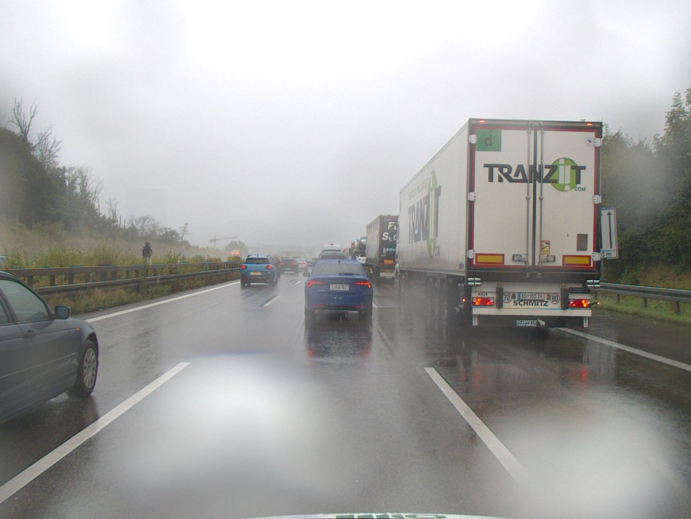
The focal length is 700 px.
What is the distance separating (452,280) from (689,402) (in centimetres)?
1648

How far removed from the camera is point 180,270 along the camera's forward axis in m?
31.5

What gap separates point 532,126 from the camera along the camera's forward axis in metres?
13.1

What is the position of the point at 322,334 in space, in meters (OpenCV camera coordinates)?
(-0.55, 1.74, 17.02)

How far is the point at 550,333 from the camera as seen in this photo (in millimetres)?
29029

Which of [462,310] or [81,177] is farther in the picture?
[81,177]

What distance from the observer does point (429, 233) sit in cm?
1334

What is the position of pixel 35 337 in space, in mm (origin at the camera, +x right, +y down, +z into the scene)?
(-2725, 650, 6164)

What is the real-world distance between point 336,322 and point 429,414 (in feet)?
14.8

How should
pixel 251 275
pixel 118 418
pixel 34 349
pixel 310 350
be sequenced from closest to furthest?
pixel 34 349, pixel 118 418, pixel 310 350, pixel 251 275

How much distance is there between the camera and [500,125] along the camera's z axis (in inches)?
520

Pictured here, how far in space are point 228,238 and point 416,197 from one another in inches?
759

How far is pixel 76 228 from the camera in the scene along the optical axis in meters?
29.9

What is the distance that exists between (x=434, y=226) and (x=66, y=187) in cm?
2135

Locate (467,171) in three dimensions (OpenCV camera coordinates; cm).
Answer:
(232, -158, 1321)

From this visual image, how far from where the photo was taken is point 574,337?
2917cm

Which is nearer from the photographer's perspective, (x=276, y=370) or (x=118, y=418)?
(x=118, y=418)

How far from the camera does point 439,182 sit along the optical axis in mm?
13246

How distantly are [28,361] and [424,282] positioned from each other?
336 inches

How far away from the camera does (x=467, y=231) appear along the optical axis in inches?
522

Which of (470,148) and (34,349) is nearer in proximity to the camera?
(34,349)

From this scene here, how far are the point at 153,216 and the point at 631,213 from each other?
2172 cm

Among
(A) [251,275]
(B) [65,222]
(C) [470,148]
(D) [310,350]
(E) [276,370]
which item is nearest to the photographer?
(E) [276,370]
